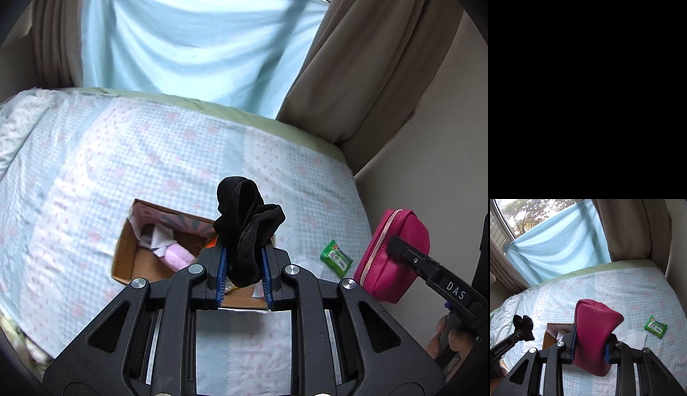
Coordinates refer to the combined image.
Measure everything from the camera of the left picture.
[INFO] the open cardboard box near (128, 253) depth estimate: 0.318 meters.
[INFO] Euclidean distance the open cardboard box near (128, 253) to the point at (219, 165): 0.365 meters.
[INFO] the bunched black cloth near (246, 225) distance from lens: 0.093 meters.
[INFO] the bunched black cloth near (246, 225) / the point at (236, 222) distance: 0.006 meters.
[INFO] the point at (368, 125) distance from viewpoint: 0.725 meters.
[INFO] closer: the point at (219, 165) or the point at (353, 197): The point at (219, 165).
